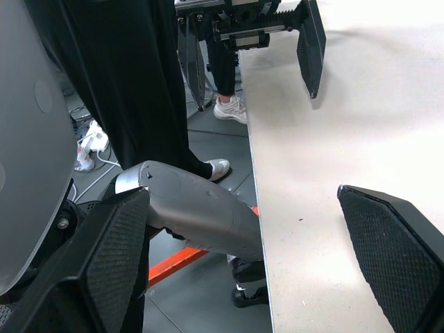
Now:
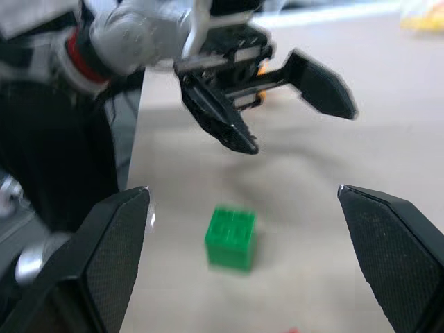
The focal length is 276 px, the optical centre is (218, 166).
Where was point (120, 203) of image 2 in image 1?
on the gripper
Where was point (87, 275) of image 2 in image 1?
on the gripper
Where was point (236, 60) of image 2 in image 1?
moved
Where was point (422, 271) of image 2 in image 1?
on the gripper
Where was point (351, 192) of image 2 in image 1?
on the gripper
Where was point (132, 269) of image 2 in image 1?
on the gripper
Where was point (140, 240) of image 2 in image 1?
on the gripper
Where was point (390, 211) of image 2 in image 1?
on the gripper
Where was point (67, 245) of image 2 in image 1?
on the gripper
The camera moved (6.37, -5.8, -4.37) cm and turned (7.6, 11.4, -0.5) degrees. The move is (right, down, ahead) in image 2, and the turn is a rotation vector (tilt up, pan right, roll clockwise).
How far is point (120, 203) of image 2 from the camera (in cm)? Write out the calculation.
In image 1: it moves with the camera, so can't triangulate
Depth by eye ≈ 7.7 cm
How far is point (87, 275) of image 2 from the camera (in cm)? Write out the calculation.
In image 1: it moves with the camera, so can't triangulate
Depth by eye ≈ 5.7 cm
